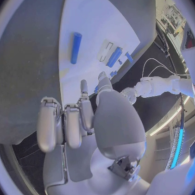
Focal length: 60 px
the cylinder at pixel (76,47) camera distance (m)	0.093
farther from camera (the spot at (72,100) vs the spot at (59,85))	spot at (72,100)
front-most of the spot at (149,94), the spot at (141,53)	spot at (149,94)
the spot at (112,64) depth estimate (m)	0.205
